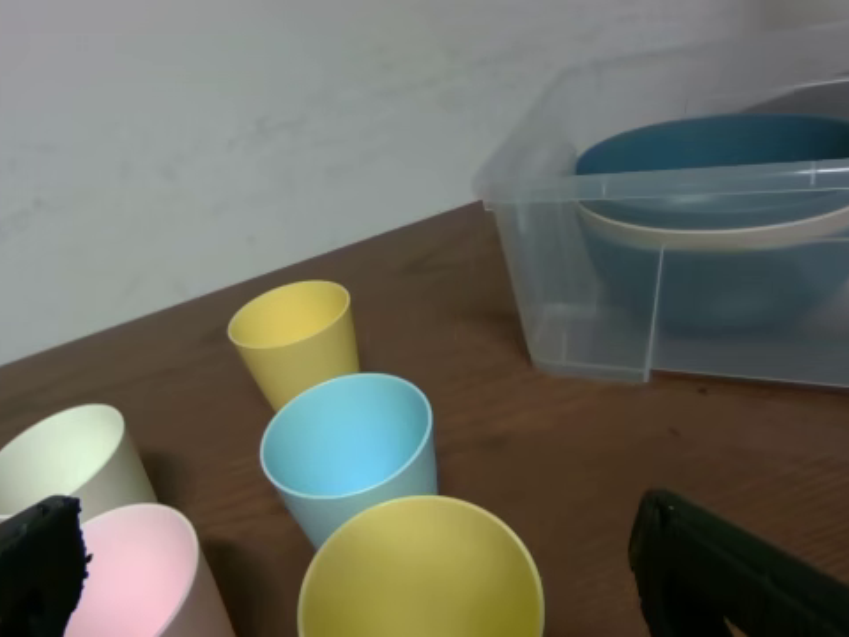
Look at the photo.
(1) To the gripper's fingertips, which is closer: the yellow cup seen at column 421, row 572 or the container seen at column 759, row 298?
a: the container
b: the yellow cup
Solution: b
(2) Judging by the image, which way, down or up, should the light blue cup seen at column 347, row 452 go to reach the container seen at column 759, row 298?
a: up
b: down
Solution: a
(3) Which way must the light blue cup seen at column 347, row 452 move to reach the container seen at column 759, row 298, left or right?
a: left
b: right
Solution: b
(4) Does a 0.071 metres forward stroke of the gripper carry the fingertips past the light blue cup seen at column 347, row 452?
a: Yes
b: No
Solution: b
